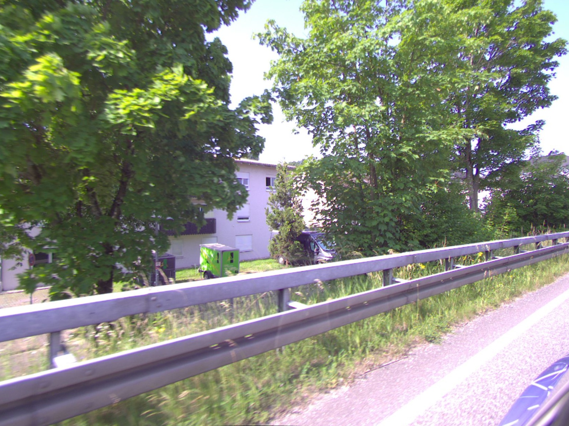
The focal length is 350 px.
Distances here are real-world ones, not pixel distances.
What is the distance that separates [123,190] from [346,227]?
494 cm

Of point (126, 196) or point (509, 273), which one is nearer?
point (126, 196)

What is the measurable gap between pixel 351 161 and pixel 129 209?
4.28 m

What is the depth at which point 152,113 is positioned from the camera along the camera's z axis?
3.60m

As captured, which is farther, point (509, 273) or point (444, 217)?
point (444, 217)

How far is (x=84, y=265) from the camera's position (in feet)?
14.4

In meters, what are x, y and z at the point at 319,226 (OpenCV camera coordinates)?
(0.98, 0.36, 10.21)

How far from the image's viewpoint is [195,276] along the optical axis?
22688 millimetres

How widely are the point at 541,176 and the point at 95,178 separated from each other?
20458mm

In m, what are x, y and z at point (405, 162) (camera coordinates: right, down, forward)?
(2.98, -1.20, 8.94)

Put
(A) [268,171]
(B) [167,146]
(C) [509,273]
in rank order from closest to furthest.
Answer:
(B) [167,146]
(C) [509,273]
(A) [268,171]

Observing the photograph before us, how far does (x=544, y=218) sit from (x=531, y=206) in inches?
42.9

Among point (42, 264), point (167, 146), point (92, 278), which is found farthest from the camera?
point (92, 278)

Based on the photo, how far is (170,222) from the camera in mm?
5245

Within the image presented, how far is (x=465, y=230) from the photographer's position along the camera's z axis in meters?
10.8

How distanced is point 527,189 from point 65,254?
20826 millimetres

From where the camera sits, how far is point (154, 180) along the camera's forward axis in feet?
16.3

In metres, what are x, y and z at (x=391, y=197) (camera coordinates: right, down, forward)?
(2.37, -0.33, 8.06)

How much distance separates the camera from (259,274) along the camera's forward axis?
23.1 metres

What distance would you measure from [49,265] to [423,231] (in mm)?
7893

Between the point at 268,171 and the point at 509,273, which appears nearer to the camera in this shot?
the point at 509,273

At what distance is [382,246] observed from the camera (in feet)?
28.3

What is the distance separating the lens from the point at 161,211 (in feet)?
19.1
